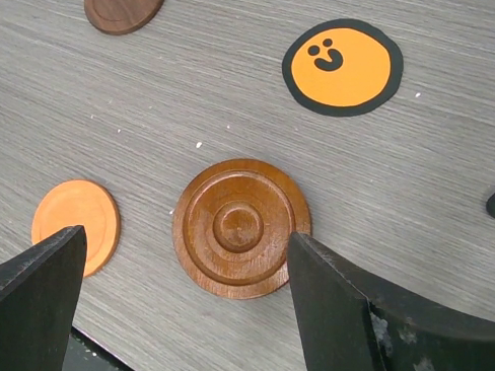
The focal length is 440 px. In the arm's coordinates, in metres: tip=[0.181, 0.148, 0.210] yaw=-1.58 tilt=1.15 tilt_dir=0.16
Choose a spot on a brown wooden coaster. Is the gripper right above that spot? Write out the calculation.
Brown wooden coaster: pixel (240, 210)
Where the gripper would land: (278, 270)
Gap right in the picture ≈ -0.025 m
Gap up in the picture ≈ 0.047 m
Picture right, in the arm's axes = (cos(yaw), sin(yaw)) = (cos(-1.58), sin(-1.58)) = (-0.009, -1.000)
Picture up, in the arm's axes = (-sin(yaw), cos(yaw)) = (1.000, -0.009)
Move = gap right * picture right + gap up * picture up = -0.025 * (-0.009, -1.000) + 0.047 * (1.000, -0.009) = (0.047, 0.025) m
Goal = tip + move = (0.181, 0.148) + (0.047, 0.025) = (0.228, 0.173) m
Length of the move = sqrt(0.047^2 + 0.025^2) = 0.053 m
Lined up (within 0.02 m)? 0.053 >= 0.02, so no
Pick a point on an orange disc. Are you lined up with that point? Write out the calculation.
Orange disc: pixel (76, 203)
Where the gripper would land: (278, 270)
Gap right in the picture ≈ -0.178 m
Gap up in the picture ≈ 0.062 m
Picture right, in the arm's axes = (cos(yaw), sin(yaw)) = (cos(-1.58), sin(-1.58)) = (-0.009, -1.000)
Picture up, in the arm's axes = (-sin(yaw), cos(yaw)) = (1.000, -0.009)
Move = gap right * picture right + gap up * picture up = -0.178 * (-0.009, -1.000) + 0.062 * (1.000, -0.009) = (0.064, 0.177) m
Goal = tip + move = (0.181, 0.148) + (0.064, 0.177) = (0.245, 0.325) m
Length of the move = sqrt(0.064^2 + 0.177^2) = 0.188 m
Lined up (within 0.02 m)? 0.188 >= 0.02, so no
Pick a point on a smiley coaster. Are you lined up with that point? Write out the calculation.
Smiley coaster: pixel (342, 65)
Where the gripper would land: (278, 270)
Gap right in the picture ≈ 0.059 m
Gap up in the picture ≈ 0.159 m
Picture right, in the arm's axes = (cos(yaw), sin(yaw)) = (cos(-1.58), sin(-1.58)) = (-0.009, -1.000)
Picture up, in the arm's axes = (-sin(yaw), cos(yaw)) = (1.000, -0.009)
Move = gap right * picture right + gap up * picture up = 0.059 * (-0.009, -1.000) + 0.159 * (1.000, -0.009) = (0.158, -0.060) m
Goal = tip + move = (0.181, 0.148) + (0.158, -0.060) = (0.339, 0.088) m
Length of the move = sqrt(0.158^2 + (-0.060)^2) = 0.169 m
Lined up (within 0.02 m)? 0.169 >= 0.02, so no
